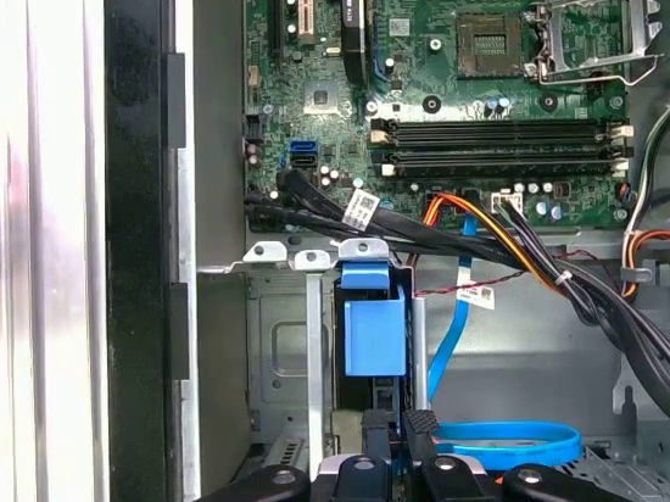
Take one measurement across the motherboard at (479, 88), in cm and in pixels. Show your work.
True size ~ 24.5 cm
Endpoints: (245, 88), (624, 88)
Size in the image = 624 - 245 = 379 px
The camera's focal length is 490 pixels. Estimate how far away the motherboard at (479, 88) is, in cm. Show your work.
Depth = focal length * true size / size in the image = 490 * 24.5 / 379 = 31.7 cm
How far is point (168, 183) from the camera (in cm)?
15.7
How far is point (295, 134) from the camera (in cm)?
31.2
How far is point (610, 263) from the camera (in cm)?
31.4
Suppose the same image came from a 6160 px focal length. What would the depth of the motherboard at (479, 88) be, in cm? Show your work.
Depth = focal length * true size / size in the image = 6160 * 24.5 / 379 = 398.2 cm
